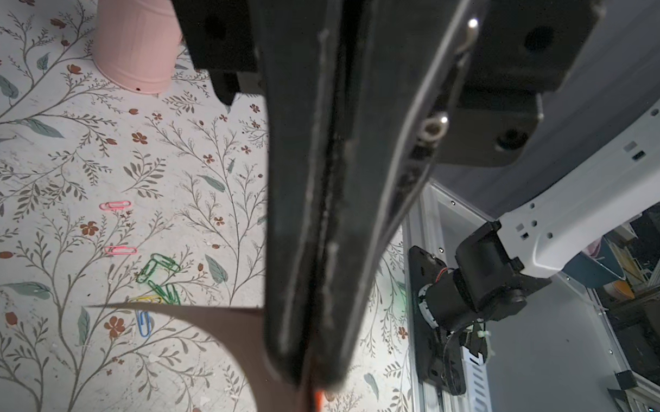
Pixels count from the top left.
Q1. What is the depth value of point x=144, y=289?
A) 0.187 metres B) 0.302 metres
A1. B)

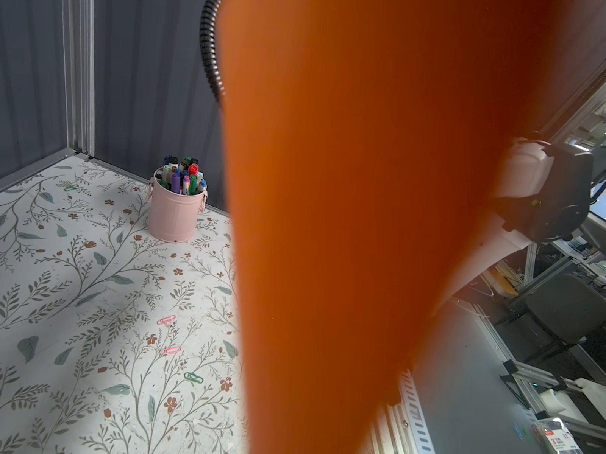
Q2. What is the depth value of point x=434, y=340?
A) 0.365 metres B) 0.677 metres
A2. B)

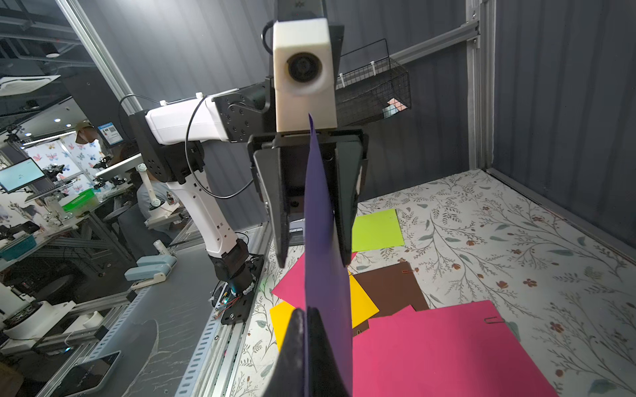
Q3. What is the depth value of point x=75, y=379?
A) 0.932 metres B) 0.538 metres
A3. B)

